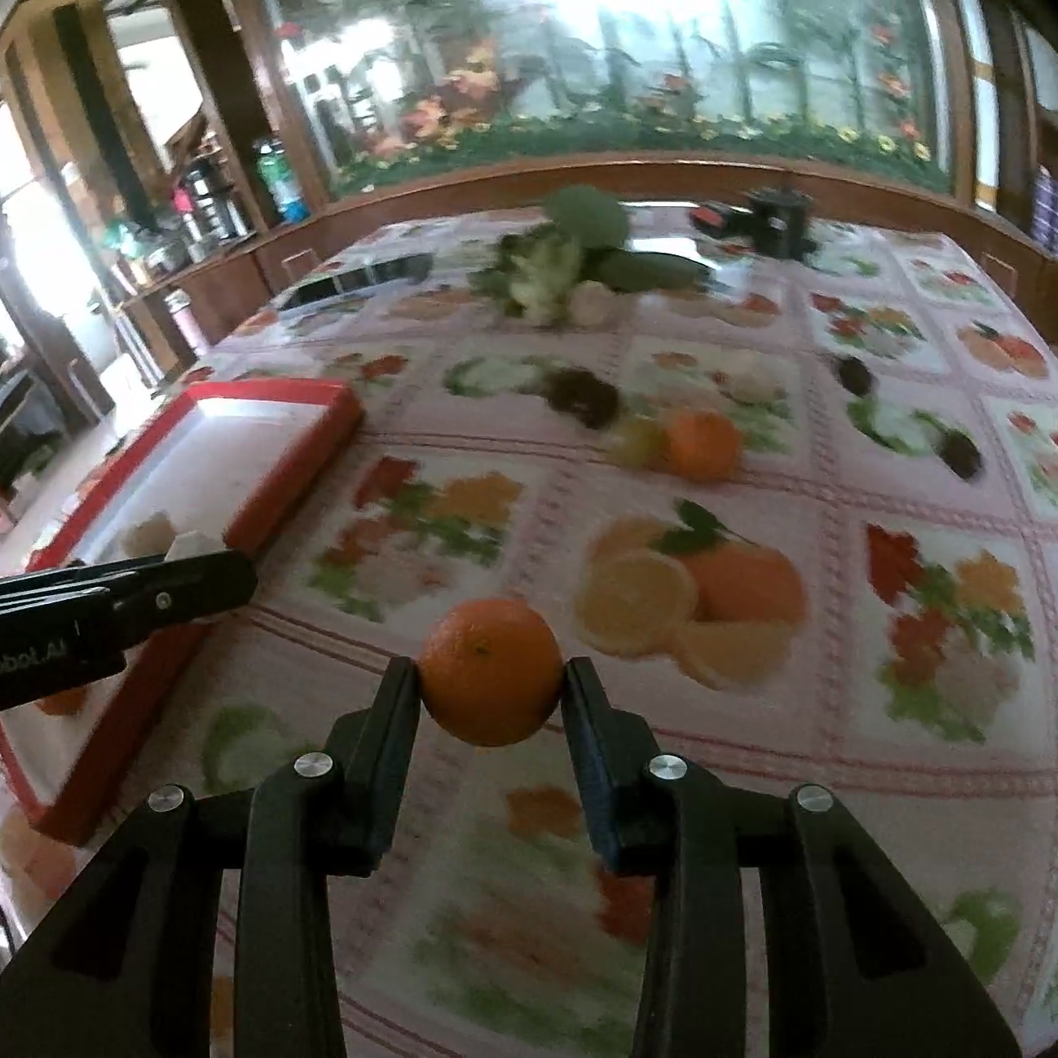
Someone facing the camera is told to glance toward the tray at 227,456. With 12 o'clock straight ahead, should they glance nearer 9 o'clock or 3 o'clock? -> 3 o'clock
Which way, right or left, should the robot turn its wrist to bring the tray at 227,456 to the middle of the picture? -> left
